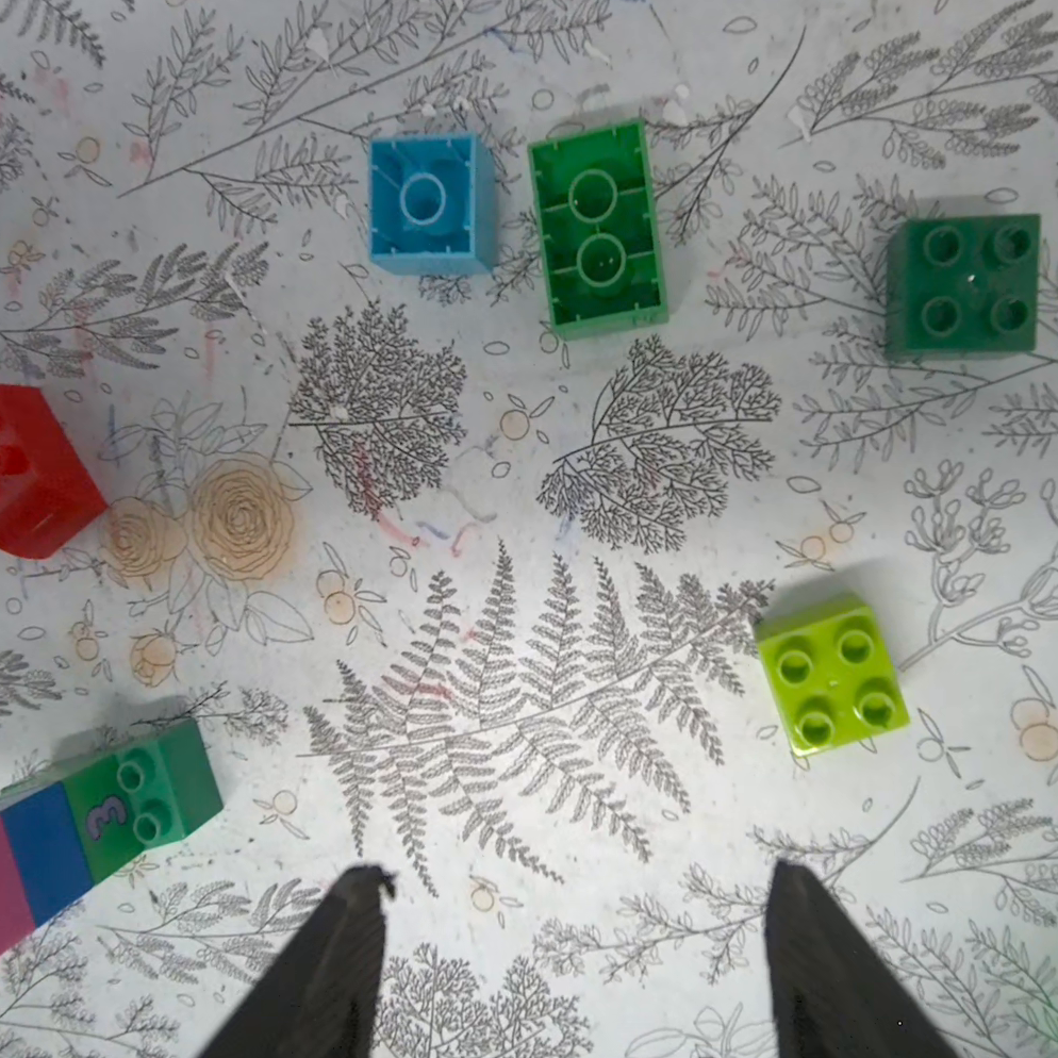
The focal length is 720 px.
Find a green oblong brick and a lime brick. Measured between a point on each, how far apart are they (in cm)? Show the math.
Green oblong brick: at (597, 230), depth ≈ 19.6 cm
Lime brick: at (832, 671), depth ≈ 19.1 cm
Difference across the image ≈ 12.8 cm
Depth difference = 19.6 - 19.1 = 0.5 cm
Distance = sqrt(difference across the image^2 + depth difference^2) = sqrt(12.8^2 + 0.5^2) = 12.8 cm
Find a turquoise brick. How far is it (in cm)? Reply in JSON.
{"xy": [432, 199], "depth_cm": 20.5}
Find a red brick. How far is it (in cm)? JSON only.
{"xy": [16, 470], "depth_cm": 23.0}
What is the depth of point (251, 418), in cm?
23.7
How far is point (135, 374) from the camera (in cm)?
24.3
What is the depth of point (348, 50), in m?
0.224
